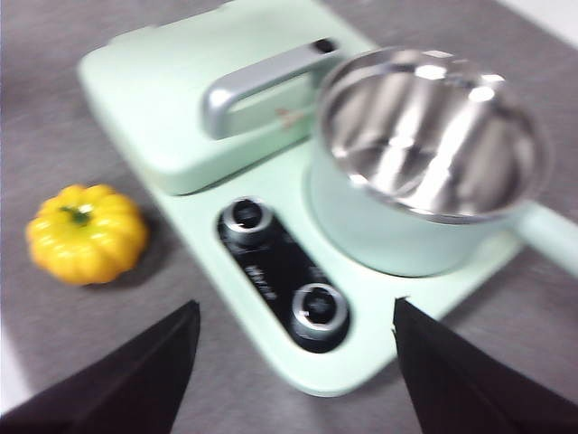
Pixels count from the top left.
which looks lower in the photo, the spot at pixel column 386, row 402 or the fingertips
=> the spot at pixel column 386, row 402
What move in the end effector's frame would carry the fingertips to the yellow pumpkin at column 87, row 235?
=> 15.7 centimetres left; 5.2 centimetres down; 17.6 centimetres forward
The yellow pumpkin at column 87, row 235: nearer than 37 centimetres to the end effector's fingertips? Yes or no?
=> yes
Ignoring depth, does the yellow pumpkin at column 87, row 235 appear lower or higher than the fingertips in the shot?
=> higher
